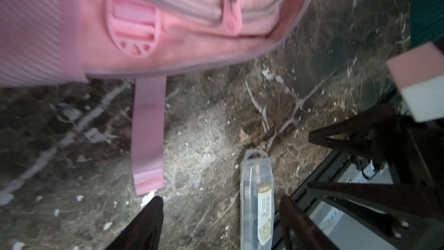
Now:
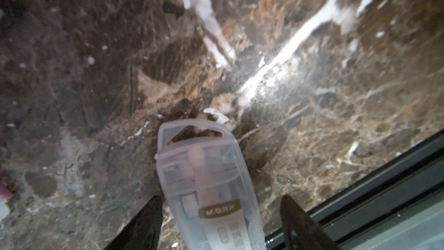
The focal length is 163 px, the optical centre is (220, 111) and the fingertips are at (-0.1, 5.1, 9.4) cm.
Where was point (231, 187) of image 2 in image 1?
[266, 179]
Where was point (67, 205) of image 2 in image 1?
[186, 195]
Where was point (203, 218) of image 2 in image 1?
[259, 192]
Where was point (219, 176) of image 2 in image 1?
[264, 173]
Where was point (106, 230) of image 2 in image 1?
[197, 215]
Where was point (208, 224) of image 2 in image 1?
[260, 196]
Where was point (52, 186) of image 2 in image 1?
[185, 180]
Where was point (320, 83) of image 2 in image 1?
[289, 141]
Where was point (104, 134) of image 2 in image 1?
[220, 153]
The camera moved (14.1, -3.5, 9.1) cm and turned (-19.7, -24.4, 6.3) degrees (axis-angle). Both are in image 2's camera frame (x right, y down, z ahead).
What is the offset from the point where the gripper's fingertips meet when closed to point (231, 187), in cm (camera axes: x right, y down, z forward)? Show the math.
Match in image 1: (266, 179)
Lens distortion: small
Corrected for the turn = (266, 179) rotated by (19.7, 24.4, -6.3) degrees = (355, 117)
Shift in x = 355 − 231 = 124 px
Pixels from centre = 355 − 220 = 135 px
Depth = (focal length × move right − pixels from centre × move ahead) ÷ shift = (163 × 14.1 − 135 × 9.1) ÷ 124 = (2298.3 − 1228.5) ÷ 124 = 1069.8 ÷ 124 = 8.6 cm
Right of the camera ≈ 0.6 cm
Down from the camera ≈ 3.8 cm
From the fingertips = (right, down, depth) − fingertips = (0.6, 3.8, 8.6) − (-0.1, 5.1, 9.4) = (0.7, -1.3, -0.8) cm
Between the fingers? maybe
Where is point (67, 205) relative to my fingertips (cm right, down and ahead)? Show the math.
Match in image 1: (186, 195)
Lens distortion: small
Corrected for the turn = (186, 195) rotated by (19.7, 24.4, -6.3) degrees = (263, 132)
Shift in x = 263 − 67 = 196 px
Pixels from centre = 263 − 220 = 43 px
Depth = (focal length × move right − pixels from centre × move ahead) ÷ shift = (163 × 14.1 − 43 × 9.1) ÷ 196 = (2298.3 − 391.3) ÷ 196 = 1907 ÷ 196 = 9.7 cm
Right of the camera ≈ -9.2 cm
Down from the camera ≈ 5.3 cm
From the fingertips = (right, down, depth) − fingertips = (-9.2, 5.3, 9.7) − (-0.1, 5.1, 9.4) = (-9.1, 0.2, 0.3) cm
Between the fingers? no
